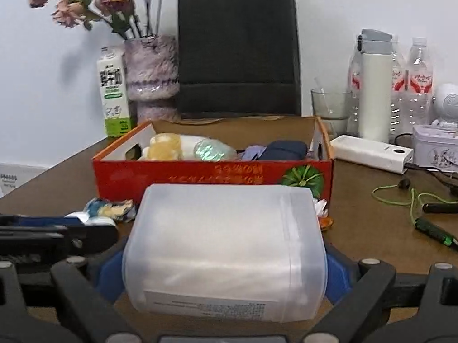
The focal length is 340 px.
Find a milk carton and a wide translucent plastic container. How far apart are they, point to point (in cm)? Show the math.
Milk carton: pixel (112, 95), depth: about 78.4 cm
Wide translucent plastic container: pixel (225, 251), depth: about 11.5 cm
Gap across the image: about 33.4 cm
Depth gap = 78.4 - 11.5 = 66.9 cm
Distance = sqrt(gap across the image^2 + depth gap^2) = sqrt(33.4^2 + 66.9^2) = 74.8 cm
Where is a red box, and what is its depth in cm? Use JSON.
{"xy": [214, 175], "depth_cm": 41.6}
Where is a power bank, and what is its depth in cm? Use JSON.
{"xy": [369, 151], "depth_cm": 52.7}
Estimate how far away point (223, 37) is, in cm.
64.9
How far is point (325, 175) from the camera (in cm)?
39.1
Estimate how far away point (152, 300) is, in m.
0.113
